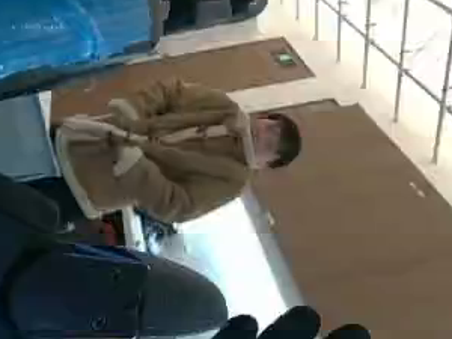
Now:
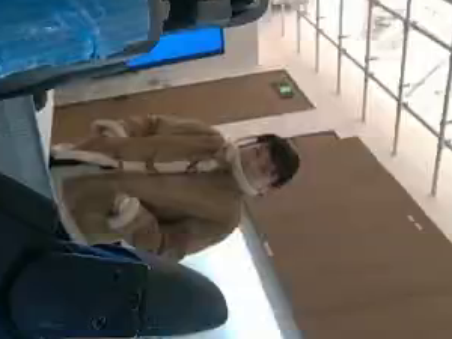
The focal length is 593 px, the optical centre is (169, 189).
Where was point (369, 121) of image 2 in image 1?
[370, 87]
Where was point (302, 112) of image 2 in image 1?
[302, 80]
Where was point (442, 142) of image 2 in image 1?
[443, 108]
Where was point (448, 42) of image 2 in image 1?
[450, 6]
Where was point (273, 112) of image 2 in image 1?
[273, 80]
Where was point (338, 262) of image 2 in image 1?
[340, 231]
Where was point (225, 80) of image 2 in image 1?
[224, 49]
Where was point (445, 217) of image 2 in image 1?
[446, 183]
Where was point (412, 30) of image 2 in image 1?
out of view
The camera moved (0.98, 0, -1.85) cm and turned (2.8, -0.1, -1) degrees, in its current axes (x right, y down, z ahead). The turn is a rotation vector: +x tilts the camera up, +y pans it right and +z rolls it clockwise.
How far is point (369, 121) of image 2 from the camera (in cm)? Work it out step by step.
Match in image 1: (370, 87)
Lens distortion: small
With the camera's turn undone = (370, 87) rotated by (-2.8, 0.1, 1) degrees = (371, 120)
Shift in x = 371 - 369 = 2 px, too small to triangulate
Depth ≈ 469.7 cm
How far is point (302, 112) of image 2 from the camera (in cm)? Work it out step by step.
Match in image 1: (302, 80)
Lens distortion: small
With the camera's turn undone = (302, 80) rotated by (-2.8, 0.1, 1) degrees = (304, 112)
Shift in x = 304 - 302 = 2 px, too small to triangulate
Depth ≈ 473.7 cm
